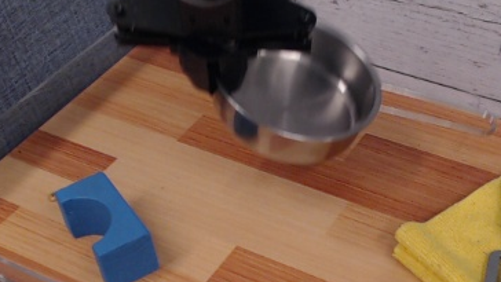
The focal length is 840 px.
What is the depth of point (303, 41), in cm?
43.5
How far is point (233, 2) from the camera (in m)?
0.382
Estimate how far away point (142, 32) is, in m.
0.428
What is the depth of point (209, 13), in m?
0.392
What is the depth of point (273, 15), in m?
0.416
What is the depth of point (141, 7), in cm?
41.2
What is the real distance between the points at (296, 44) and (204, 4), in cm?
8.0
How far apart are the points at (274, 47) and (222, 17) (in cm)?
5.0
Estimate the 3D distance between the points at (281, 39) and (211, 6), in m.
0.070
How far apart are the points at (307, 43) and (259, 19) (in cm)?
3.2
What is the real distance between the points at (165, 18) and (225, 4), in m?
0.053
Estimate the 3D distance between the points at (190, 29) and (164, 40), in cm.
3.0
